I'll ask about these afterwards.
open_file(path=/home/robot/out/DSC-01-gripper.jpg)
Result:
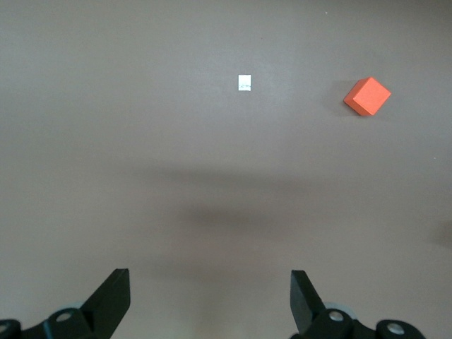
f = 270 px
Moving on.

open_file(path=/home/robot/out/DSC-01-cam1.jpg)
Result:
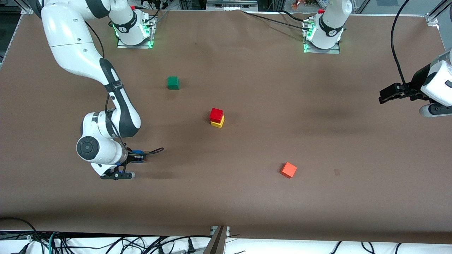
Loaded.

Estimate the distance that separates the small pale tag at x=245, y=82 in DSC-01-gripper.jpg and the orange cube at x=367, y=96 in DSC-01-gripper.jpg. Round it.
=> roughly 22 cm
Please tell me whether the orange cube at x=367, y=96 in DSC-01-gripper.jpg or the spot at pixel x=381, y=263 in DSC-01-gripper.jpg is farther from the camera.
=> the spot at pixel x=381, y=263 in DSC-01-gripper.jpg
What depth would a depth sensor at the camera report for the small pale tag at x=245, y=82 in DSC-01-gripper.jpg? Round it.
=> roughly 53 cm
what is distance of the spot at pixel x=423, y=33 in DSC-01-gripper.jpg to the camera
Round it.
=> roughly 50 cm
